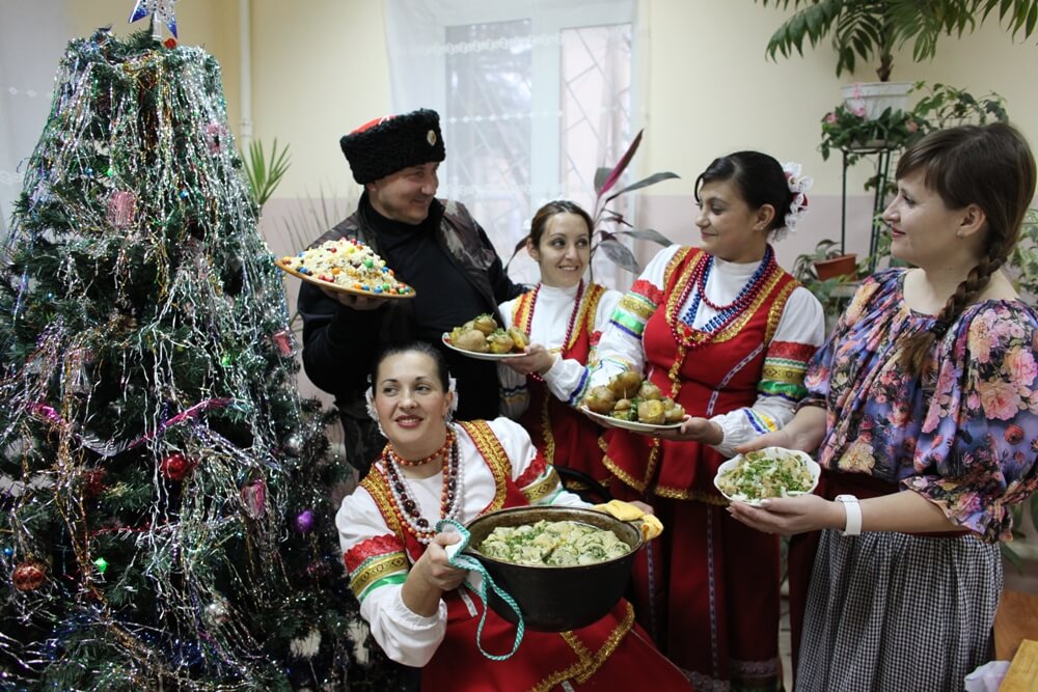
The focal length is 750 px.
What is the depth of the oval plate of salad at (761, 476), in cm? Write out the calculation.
Opposite edges: (714, 486), (818, 464)
True size ~ 22.8 cm
Apparent size = sqrt((818 - 714)**2 + (486 - 464)**2) = 106 px
Distance = focal length * true size / apparent size = 750 * 22.8 / 106 = 161.3 cm
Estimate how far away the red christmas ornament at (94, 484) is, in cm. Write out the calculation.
Opposite edges: (94, 467), (94, 497)
True size ~ 6.2 cm
Apparent size = 497 - 467 = 30 px
Distance = focal length * true size / apparent size = 750 * 6.2 / 30 = 155.0 cm
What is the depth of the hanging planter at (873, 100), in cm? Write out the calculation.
Opposite edges: (843, 100), (909, 100)
True size ~ 24.4 cm
Apparent size = 909 - 843 = 66 px
Distance = focal length * true size / apparent size = 750 * 24.4 / 66 = 277.3 cm
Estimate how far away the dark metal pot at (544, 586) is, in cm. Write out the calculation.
Opposite edges: (465, 549), (640, 548)
True size ~ 27.9 cm
Apparent size = sqrt((640 - 465)**2 + (549 - 548)**2) = 175 px
Distance = focal length * true size / apparent size = 750 * 27.9 / 175 = 119.6 cm
